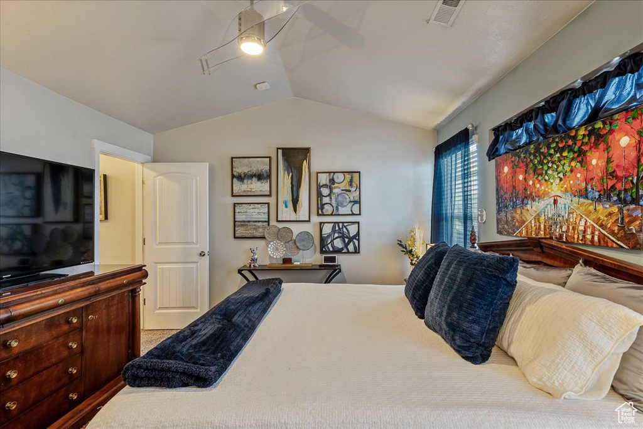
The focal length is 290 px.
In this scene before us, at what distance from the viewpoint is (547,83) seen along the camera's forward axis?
170 centimetres

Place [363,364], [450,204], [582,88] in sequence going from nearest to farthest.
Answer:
[363,364] < [582,88] < [450,204]

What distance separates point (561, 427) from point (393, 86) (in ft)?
8.57

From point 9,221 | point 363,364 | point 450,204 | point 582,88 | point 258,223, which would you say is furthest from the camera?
point 258,223

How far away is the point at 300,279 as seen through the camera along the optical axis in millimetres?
3617

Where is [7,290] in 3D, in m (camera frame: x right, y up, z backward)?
(-1.66, -0.40, -1.51)

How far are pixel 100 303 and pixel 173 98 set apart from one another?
2023mm

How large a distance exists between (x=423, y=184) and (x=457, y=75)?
1557mm

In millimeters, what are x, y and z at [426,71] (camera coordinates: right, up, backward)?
(838, 1138, -2281)

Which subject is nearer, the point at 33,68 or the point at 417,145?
the point at 33,68

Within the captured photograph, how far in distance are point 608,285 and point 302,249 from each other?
279 cm

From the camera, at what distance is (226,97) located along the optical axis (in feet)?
10.5

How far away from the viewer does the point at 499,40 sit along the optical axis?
1756mm

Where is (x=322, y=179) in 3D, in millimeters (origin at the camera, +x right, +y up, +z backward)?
(12, 437, -3592)

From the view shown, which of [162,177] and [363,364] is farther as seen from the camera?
[162,177]

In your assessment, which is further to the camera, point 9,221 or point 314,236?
point 314,236

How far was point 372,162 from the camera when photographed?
3.62m

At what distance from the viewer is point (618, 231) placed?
1.26 m

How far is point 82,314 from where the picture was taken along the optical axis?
183cm

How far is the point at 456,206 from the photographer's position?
2920mm

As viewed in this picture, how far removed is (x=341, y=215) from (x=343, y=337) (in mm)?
2293

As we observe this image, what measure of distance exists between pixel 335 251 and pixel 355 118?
5.55 ft

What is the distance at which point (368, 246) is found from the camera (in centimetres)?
361
